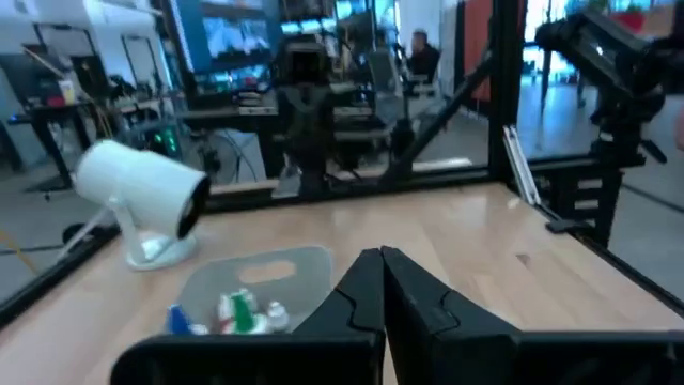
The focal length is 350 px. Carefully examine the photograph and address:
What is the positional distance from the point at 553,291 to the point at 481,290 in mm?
76

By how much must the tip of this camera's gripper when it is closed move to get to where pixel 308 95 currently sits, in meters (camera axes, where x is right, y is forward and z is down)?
(-0.057, 0.338, -0.149)

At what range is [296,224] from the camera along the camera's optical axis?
24.18 inches

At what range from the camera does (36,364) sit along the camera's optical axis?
1.173 ft

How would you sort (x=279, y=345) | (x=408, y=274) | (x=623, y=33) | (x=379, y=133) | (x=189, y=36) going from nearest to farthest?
(x=279, y=345) < (x=408, y=274) < (x=623, y=33) < (x=379, y=133) < (x=189, y=36)

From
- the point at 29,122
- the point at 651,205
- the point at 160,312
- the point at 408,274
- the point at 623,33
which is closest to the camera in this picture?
the point at 408,274

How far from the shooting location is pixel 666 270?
5.305 ft

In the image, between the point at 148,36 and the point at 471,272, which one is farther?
the point at 148,36

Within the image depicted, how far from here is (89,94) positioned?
3.445m

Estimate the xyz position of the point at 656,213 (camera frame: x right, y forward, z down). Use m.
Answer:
(1.929, 2.116, 0.107)

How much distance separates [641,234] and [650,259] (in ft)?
0.898

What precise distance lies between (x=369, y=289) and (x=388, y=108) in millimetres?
1037

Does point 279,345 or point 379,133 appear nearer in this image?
point 279,345

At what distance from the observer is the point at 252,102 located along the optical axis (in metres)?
1.160

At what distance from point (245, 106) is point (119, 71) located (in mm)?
3838

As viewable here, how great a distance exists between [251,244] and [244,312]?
34.4 cm

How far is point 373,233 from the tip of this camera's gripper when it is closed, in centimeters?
44.4

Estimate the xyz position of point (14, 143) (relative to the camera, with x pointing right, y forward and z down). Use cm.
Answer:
(-374.3, 388.2, -59.1)

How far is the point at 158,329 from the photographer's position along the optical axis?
38.8 centimetres

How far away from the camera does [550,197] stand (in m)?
0.729

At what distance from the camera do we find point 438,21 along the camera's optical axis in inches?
142.22

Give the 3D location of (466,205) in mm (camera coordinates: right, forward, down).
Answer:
(216, 614, 17)

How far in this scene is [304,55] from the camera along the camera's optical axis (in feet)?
1.527

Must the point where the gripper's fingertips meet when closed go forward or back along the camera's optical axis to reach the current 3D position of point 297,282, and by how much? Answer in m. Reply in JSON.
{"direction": "forward", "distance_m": 0.261}

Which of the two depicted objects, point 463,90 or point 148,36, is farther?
point 148,36

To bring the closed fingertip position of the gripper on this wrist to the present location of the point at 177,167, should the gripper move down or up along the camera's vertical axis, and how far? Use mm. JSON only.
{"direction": "up", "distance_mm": 62}

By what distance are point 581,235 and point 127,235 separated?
646 millimetres
